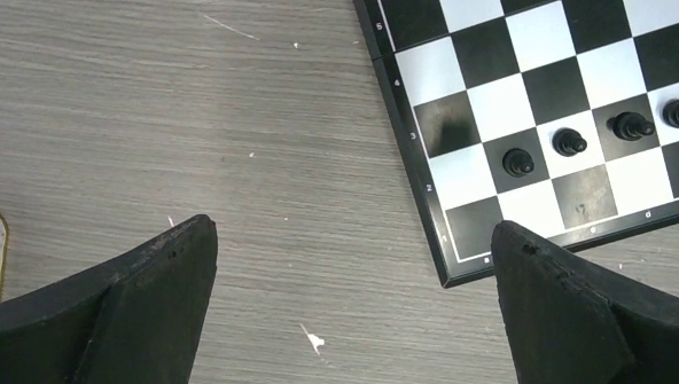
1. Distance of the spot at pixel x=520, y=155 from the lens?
The camera is 27.4 cm from the spot at pixel x=520, y=155.
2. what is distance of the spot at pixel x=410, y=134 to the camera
Maybe 28.4 cm.
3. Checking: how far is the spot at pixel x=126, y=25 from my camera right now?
Its depth is about 30.7 cm.
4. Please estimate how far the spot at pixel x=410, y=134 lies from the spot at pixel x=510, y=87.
Looks like 6.2 cm.
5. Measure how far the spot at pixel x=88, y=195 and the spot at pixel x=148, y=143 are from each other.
They're about 5.4 cm apart.
